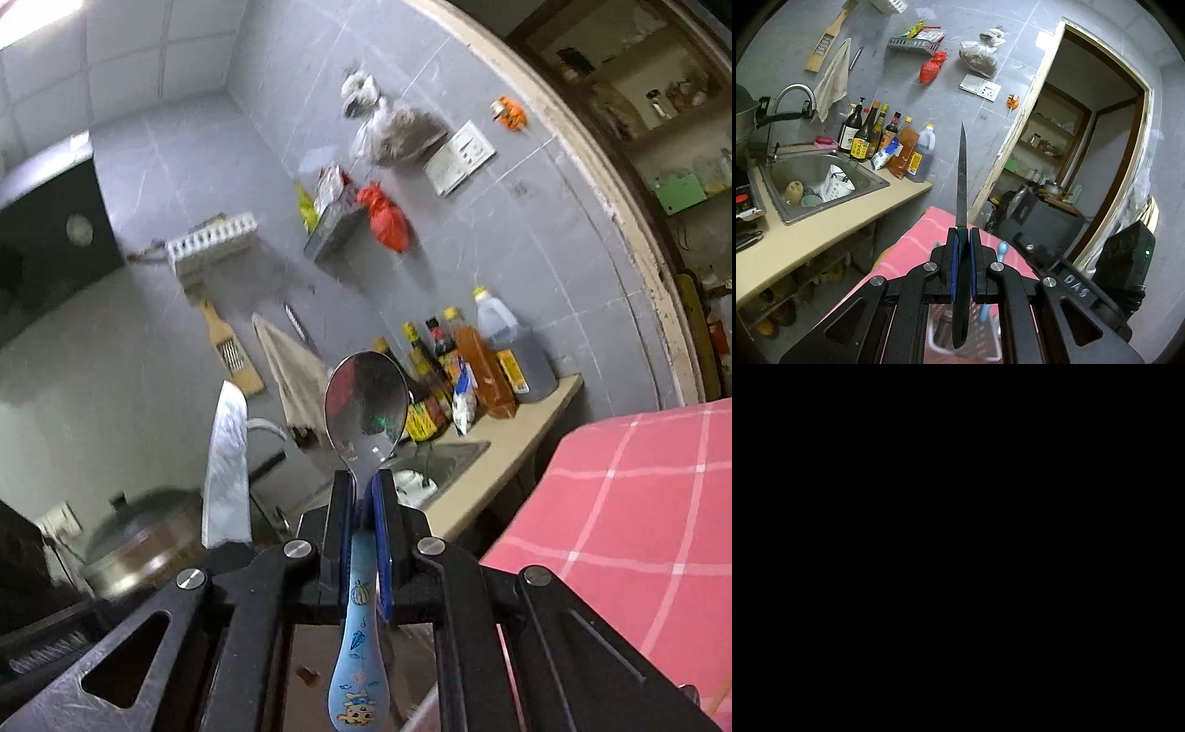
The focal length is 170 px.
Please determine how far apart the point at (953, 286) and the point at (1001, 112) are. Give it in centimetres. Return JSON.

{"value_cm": 73.4}

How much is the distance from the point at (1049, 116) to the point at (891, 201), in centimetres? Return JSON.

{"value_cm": 200.7}

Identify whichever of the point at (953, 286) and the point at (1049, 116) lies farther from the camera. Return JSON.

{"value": "point at (1049, 116)"}

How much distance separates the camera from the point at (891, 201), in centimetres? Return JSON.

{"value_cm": 49.7}

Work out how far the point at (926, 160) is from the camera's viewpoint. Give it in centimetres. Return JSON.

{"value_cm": 70.7}

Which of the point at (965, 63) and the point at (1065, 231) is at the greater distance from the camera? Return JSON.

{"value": "point at (1065, 231)"}

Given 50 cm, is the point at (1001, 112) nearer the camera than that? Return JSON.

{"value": false}

